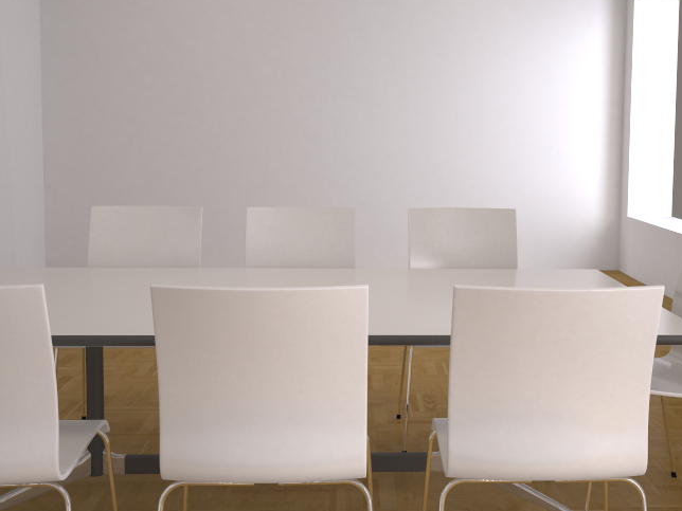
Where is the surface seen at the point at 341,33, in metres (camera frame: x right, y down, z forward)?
(0.00, -1.98, 8.28)

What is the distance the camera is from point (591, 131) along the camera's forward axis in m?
8.35

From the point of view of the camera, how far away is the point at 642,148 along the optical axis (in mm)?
8138

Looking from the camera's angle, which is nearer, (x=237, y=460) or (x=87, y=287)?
(x=237, y=460)

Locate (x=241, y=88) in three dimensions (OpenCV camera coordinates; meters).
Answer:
(-0.88, -1.49, 8.35)

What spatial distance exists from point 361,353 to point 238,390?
0.29 m

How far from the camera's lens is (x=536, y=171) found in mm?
8406

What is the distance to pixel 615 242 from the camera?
8.48m

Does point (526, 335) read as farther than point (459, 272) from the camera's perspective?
No

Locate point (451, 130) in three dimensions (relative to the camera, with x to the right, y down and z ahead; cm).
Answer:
(100, -113, 837)

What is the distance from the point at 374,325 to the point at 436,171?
5.92 m

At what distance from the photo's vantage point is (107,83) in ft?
27.5

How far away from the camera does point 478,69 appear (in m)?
8.29

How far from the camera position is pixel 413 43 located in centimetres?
828

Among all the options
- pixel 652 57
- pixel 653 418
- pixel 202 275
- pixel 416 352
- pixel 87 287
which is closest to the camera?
pixel 87 287

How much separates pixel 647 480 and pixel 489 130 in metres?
5.34

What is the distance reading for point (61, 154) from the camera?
333 inches

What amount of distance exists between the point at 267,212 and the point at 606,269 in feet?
17.1

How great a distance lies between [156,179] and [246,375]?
6569 millimetres

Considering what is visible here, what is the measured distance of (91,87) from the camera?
8.37 meters

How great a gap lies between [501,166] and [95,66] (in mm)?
3704

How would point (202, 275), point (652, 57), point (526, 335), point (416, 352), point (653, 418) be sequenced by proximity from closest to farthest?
point (526, 335)
point (202, 275)
point (653, 418)
point (416, 352)
point (652, 57)

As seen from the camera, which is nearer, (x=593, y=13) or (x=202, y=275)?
(x=202, y=275)
